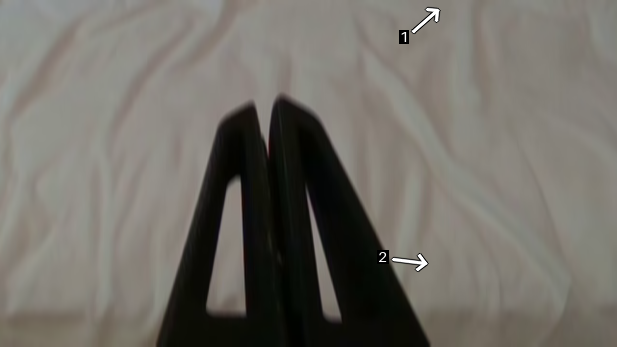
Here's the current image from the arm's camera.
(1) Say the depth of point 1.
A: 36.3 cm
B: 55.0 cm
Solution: B
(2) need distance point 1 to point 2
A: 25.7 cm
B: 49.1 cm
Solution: A
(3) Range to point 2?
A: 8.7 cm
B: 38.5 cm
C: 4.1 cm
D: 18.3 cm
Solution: B
